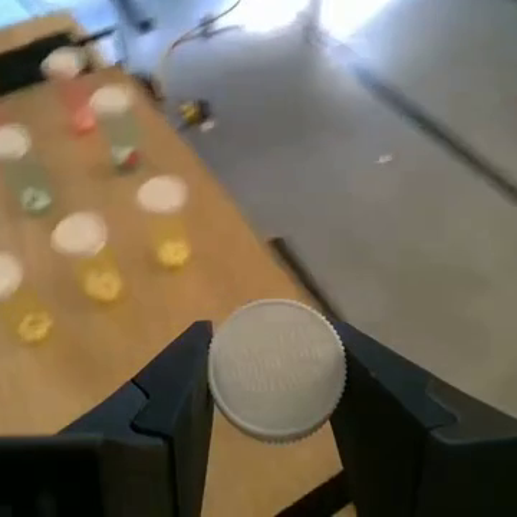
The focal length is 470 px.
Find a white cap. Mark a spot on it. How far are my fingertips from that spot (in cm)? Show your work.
Where the fingertips would meet: at (272, 338), depth ≈ 10.9 cm
White cap: at (277, 354), depth ≈ 8.5 cm
Ahead = object depth − fingertip depth = 8.5 − 10.9 = -2.4 cm
Right of the fingertips ≈ -0.1 cm
Down from the fingertips ≈ -0.1 cm
Straight-line distance = √(ahead² + right² + down²) = √((-2.4)² + (-0.1)² + (-0.1)²) = 2.4 cm
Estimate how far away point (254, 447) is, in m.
0.242
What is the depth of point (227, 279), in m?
0.302
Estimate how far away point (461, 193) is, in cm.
167.1
